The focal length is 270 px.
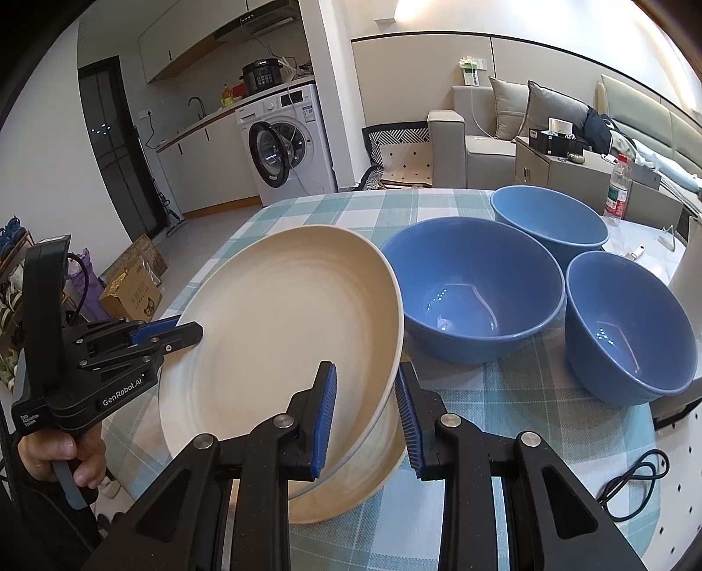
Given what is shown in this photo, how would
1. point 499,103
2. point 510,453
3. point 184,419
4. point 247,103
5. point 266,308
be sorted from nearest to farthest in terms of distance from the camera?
1. point 510,453
2. point 184,419
3. point 266,308
4. point 499,103
5. point 247,103

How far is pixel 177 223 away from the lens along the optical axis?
220.6cm

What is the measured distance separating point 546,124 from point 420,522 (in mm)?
1764

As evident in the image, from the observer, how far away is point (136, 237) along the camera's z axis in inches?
70.78

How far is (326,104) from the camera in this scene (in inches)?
51.79

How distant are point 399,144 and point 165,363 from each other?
218.4cm

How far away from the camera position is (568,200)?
0.286 m

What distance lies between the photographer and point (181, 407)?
0.510 feet

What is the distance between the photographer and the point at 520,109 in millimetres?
1151

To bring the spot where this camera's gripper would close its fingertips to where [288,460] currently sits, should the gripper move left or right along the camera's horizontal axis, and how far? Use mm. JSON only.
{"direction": "left", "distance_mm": 23}

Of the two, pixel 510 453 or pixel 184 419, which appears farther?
pixel 184 419

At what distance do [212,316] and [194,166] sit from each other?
2476 mm

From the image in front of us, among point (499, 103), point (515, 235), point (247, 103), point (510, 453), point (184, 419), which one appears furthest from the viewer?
point (247, 103)

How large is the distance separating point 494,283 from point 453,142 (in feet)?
3.954

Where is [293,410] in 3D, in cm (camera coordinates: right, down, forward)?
(-2.5, 3.8, 8.8)

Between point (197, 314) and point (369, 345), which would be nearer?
point (369, 345)

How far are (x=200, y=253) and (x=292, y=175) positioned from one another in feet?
2.773

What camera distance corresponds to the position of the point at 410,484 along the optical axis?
17.0cm

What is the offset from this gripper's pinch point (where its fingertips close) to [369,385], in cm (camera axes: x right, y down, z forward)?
(0.2, 0.6, 0.8)

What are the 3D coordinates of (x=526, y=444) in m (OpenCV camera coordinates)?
(0.049, 0.042, 0.062)

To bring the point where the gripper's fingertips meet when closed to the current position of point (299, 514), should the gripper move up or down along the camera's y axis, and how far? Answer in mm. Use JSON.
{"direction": "down", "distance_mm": 98}

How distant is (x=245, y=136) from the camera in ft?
4.864

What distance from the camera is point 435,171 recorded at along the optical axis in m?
1.277

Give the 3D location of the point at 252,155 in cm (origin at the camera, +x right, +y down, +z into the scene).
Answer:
(-76.6, -103.0, 155.2)

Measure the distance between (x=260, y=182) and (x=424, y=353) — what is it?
6.346 feet

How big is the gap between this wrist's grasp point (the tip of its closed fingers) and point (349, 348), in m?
0.033

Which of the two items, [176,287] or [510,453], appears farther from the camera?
[176,287]
